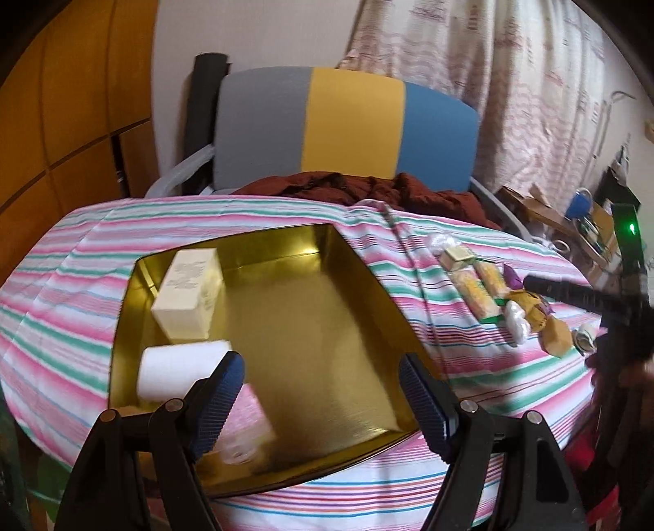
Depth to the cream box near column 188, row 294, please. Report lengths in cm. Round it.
about 23 centimeters

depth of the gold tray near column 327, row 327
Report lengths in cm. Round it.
about 28 centimeters

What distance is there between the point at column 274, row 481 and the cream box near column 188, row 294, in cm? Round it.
about 19 centimeters

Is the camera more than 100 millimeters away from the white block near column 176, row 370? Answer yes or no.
yes

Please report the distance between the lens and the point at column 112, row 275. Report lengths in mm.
about 297 millimeters

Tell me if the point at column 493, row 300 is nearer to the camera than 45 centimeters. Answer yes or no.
yes

